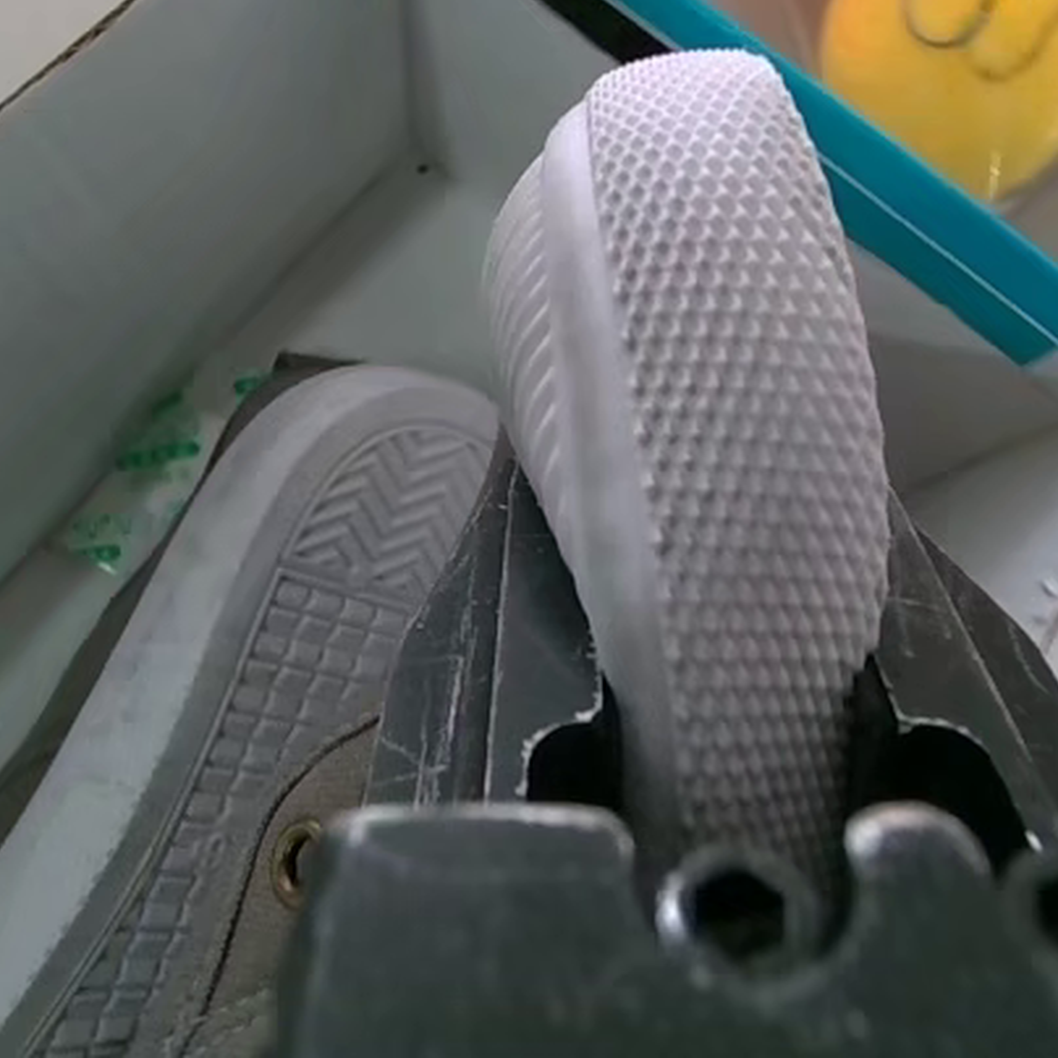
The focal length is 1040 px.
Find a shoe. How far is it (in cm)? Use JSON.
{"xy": [692, 417], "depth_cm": 6.1}
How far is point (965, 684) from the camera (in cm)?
6.1
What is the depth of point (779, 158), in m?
0.069
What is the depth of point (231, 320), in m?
0.190
